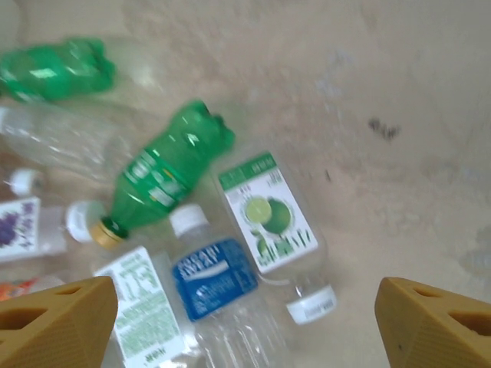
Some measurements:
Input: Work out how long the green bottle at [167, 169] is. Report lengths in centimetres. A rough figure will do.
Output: Roughly 16 cm.
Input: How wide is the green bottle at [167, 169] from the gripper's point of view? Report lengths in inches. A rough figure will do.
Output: Roughly 2 in.
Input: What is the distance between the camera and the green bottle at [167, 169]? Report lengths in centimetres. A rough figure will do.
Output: Roughly 26 cm.
